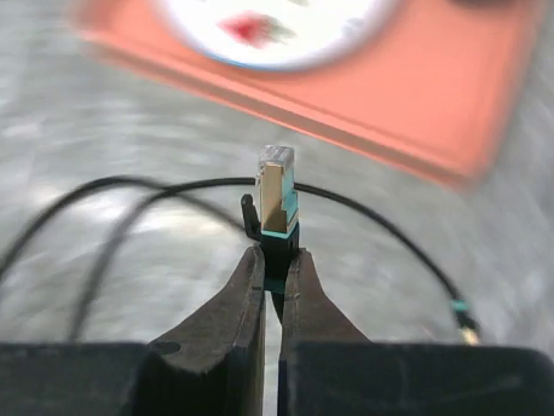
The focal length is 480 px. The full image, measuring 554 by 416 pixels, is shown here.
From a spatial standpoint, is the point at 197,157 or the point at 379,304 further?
the point at 197,157

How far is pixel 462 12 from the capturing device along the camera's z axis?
1.245 feet

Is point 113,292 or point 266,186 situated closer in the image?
point 266,186

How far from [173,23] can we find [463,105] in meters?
0.243

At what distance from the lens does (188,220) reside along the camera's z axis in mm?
397

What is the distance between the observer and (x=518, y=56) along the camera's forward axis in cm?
38.0

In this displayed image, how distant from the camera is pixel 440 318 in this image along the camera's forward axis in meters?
0.365

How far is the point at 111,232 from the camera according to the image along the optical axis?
15.82 inches

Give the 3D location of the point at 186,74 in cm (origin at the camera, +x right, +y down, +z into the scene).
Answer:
(-7.1, -10.6, 37.9)

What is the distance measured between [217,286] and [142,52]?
0.196 m

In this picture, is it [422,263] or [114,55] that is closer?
[422,263]

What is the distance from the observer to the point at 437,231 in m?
0.374

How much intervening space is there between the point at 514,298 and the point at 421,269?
74 mm

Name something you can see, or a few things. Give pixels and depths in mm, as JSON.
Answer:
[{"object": "plug", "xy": [277, 194], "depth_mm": 131}]

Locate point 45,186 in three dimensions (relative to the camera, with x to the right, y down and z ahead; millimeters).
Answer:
(-198, -18, 414)

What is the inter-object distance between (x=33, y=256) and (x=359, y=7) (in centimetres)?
33.9

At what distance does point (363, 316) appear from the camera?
1.217 feet

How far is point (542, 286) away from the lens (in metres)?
0.360
